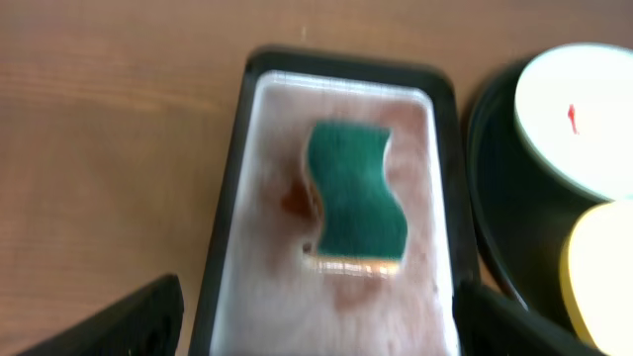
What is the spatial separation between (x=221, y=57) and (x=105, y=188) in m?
0.163

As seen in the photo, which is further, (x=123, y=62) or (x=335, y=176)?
(x=123, y=62)

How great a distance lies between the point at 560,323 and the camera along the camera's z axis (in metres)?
0.244

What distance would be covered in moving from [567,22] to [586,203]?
0.268m

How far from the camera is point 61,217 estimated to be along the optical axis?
9.59 inches

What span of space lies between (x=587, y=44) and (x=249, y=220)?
46.6 centimetres

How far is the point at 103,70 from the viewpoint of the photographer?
30.2 centimetres

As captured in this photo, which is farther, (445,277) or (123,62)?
(123,62)

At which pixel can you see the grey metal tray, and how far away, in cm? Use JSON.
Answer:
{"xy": [341, 94], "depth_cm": 31.5}

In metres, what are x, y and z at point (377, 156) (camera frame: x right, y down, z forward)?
(0.048, -0.018, 0.264)

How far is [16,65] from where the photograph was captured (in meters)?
0.293

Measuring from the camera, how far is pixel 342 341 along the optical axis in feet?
0.729

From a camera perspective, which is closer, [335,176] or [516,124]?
[335,176]

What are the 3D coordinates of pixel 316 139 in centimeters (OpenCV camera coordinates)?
(-0.2, -3.2, 26.4)

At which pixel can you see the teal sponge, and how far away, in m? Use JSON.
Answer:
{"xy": [354, 190], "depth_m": 0.248}

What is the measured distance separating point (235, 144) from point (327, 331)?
162 mm

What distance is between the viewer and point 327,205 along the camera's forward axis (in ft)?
0.798

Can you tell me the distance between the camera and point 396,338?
0.228m

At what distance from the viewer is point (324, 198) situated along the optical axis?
0.245 meters
